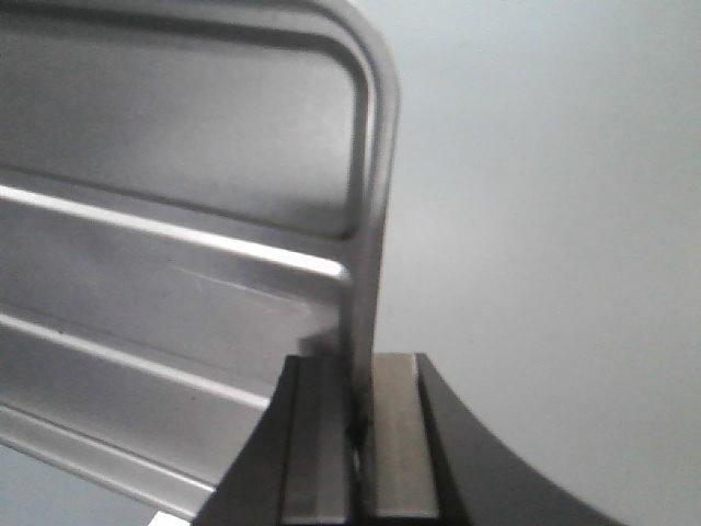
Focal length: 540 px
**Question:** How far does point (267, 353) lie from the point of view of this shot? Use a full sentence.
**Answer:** The z-distance from the camera to point (267, 353) is 6.4 in.

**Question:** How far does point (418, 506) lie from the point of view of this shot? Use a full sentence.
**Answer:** The z-distance from the camera to point (418, 506) is 3.1 in.

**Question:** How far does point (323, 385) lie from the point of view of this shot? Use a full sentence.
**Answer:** The z-distance from the camera to point (323, 385) is 4.0 in.

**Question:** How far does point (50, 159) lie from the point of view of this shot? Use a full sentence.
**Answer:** The z-distance from the camera to point (50, 159) is 5.9 in.

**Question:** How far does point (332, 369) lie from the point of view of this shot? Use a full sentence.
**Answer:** The z-distance from the camera to point (332, 369) is 4.2 in.

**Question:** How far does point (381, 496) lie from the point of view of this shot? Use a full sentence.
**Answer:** The z-distance from the camera to point (381, 496) is 3.1 in.

